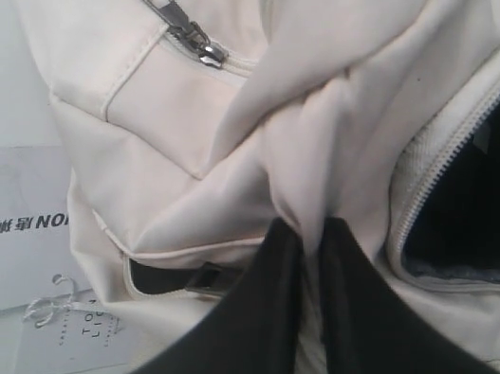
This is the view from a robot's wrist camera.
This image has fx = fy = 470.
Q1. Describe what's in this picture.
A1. Dark gripper fingers are over a crumpled cream-coloured fabric item with zips, with some white printed material lying to the left.

Q2. How much does the wrist need to advance for the fingertips to be even with the point near <38, 236>?
A2. Approximately 8.1 cm.

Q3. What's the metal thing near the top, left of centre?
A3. A zipper slider

Q4. Which way should the end effector shift to line up with the point near <38, 236>, left or right?
A4. Left.

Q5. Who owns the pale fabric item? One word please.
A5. Unknown

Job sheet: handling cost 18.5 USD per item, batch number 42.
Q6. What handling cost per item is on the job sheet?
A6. The handling cost is 18.5 USD per item.

